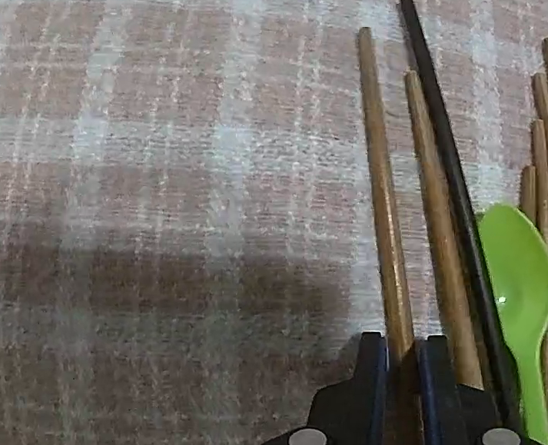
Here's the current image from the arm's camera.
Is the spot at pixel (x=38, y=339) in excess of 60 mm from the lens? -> yes
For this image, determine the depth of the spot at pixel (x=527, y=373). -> approximately 107 mm
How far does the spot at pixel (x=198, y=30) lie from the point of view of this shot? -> approximately 109 mm
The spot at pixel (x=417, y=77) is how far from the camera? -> approximately 114 mm
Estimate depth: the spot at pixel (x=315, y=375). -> approximately 102 mm
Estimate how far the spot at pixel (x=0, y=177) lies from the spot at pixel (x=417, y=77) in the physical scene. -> approximately 106 mm
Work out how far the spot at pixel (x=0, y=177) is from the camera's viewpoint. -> approximately 97 mm
